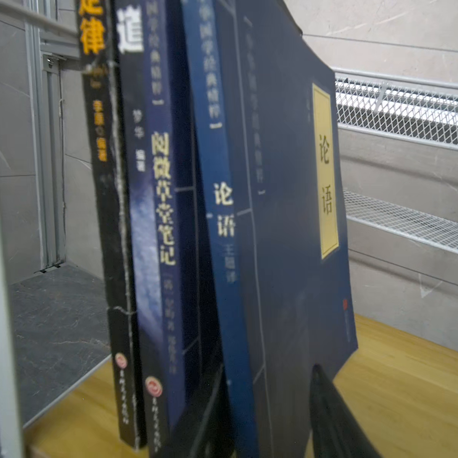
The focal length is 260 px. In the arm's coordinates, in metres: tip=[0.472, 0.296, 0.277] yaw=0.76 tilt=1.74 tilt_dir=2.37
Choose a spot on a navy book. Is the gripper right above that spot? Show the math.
Navy book: pixel (172, 261)
Going straight down, the gripper lands at: (263, 376)
Gap right in the picture ≈ -0.037 m
Gap up in the picture ≈ -0.004 m
Picture right, in the arm's axes = (cos(yaw), sin(yaw)) = (cos(0.76), sin(0.76)) = (0.725, 0.689)
Picture up, in the arm's axes = (-sin(yaw), cos(yaw)) = (-0.689, 0.725)
Move = gap right · picture right + gap up · picture up = -0.037 · (0.725, 0.689) + (-0.004) · (-0.689, 0.725) = (-0.024, -0.028) m
Goal = tip + move = (0.472, 0.296) + (-0.024, -0.028) = (0.448, 0.268) m
Length of the move = √((-0.024)² + (-0.028)²) = 0.037 m
Lined up (within 0.02 m)? 0.037 ≥ 0.02, so no
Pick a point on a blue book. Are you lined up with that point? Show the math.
Blue book: pixel (261, 81)
Going straight down, the gripper lands at: (263, 376)
Gap right in the picture ≈ -0.022 m
Gap up in the picture ≈ 0.019 m
Picture right, in the arm's axes = (cos(yaw), sin(yaw)) = (cos(0.76), sin(0.76)) = (0.725, 0.689)
Picture up, in the arm's axes = (-sin(yaw), cos(yaw)) = (-0.689, 0.725)
Move = gap right · picture right + gap up · picture up = -0.022 · (0.725, 0.689) + 0.019 · (-0.689, 0.725) = (-0.029, -0.001) m
Goal = tip + move = (0.472, 0.296) + (-0.029, -0.001) = (0.443, 0.295) m
Length of the move = √((-0.029)² + (-0.001)²) = 0.029 m
Lined up (within 0.02 m)? 0.029 ≥ 0.02, so no
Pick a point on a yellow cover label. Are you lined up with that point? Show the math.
Yellow cover label: pixel (327, 201)
Going straight down, the gripper lands at: (263, 376)
Gap right in the picture ≈ 0.027 m
Gap up in the picture ≈ 0.076 m
Picture right, in the arm's axes = (cos(yaw), sin(yaw)) = (cos(0.76), sin(0.76)) = (0.725, 0.689)
Picture up, in the arm's axes = (-sin(yaw), cos(yaw)) = (-0.689, 0.725)
Move = gap right · picture right + gap up · picture up = 0.027 · (0.725, 0.689) + 0.076 · (-0.689, 0.725) = (-0.033, 0.074) m
Goal = tip + move = (0.472, 0.296) + (-0.033, 0.074) = (0.439, 0.370) m
Length of the move = √((-0.033)² + 0.074²) = 0.081 m
Lined up (within 0.02 m)? 0.081 ≥ 0.02, so no
